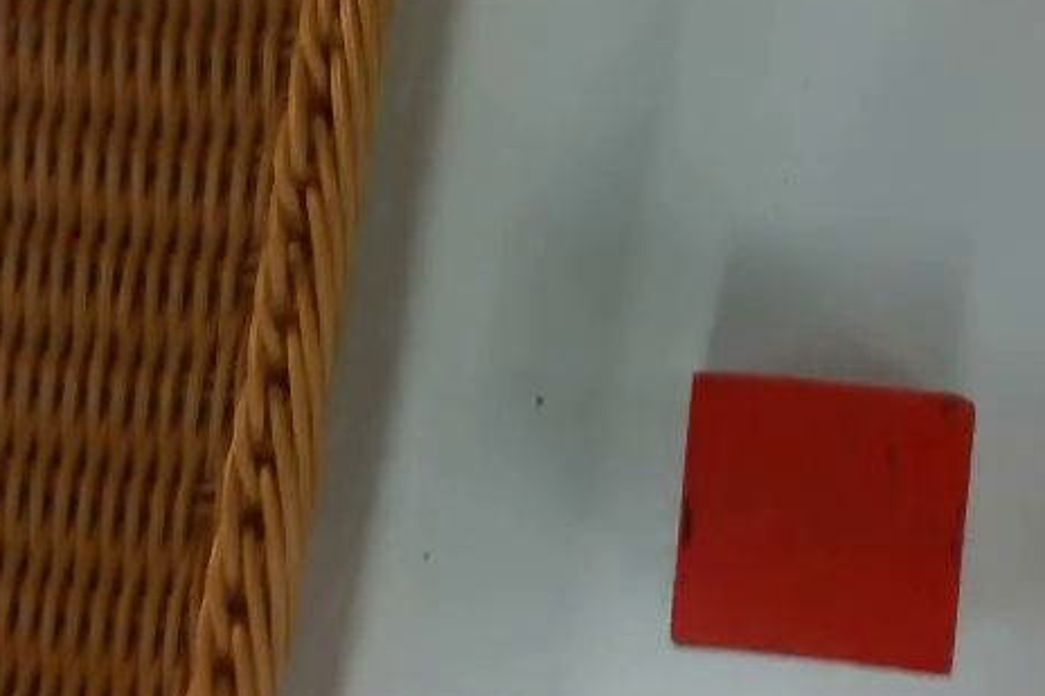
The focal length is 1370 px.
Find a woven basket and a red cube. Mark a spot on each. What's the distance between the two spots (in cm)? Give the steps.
Woven basket: at (120, 52), depth ≈ 29.1 cm
Red cube: at (825, 489), depth ≈ 23.7 cm
Offset in the image plane ≈ 16.6 cm
Depth offset = 29.1 − 23.7 = 5.4 cm
Distance = √(offset in the image plane² + depth offset²) = √(16.6² + 5.4²) = 17.5 cm
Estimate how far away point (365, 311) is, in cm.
29.9
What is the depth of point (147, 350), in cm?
29.3
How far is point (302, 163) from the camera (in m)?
0.23
